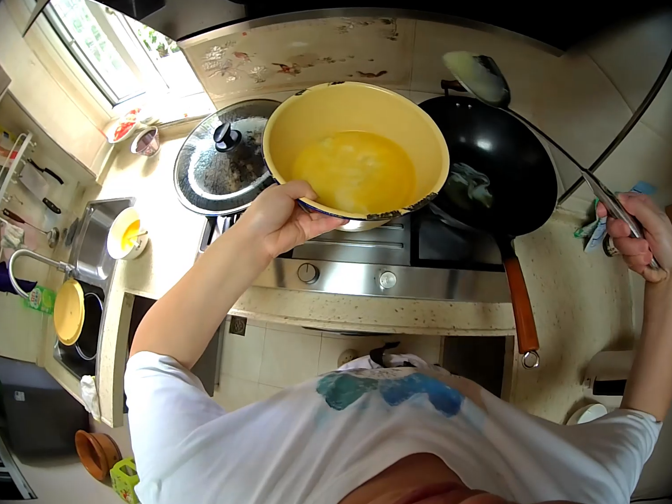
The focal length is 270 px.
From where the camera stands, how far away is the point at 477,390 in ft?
0.88

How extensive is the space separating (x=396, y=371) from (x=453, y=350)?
2.917 ft

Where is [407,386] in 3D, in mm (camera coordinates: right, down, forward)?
(89, 167, 302)

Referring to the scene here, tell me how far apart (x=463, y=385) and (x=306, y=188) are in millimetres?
305

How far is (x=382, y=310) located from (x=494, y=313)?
254 mm

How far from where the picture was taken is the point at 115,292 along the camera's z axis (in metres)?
0.63

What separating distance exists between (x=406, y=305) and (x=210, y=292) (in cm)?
40.4

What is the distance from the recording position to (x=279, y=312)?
56.3cm

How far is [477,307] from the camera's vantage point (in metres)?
0.52

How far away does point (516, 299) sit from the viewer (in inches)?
12.85

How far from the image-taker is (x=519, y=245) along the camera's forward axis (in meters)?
0.56

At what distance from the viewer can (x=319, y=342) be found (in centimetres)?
133.1

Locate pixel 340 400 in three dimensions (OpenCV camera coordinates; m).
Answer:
(0.005, 0.158, 0.262)

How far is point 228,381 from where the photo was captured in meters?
1.31

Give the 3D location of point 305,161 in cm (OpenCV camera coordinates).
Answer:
(-5.0, -14.9, 43.4)

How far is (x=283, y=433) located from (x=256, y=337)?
4.168 ft

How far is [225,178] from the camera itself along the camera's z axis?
48.4cm
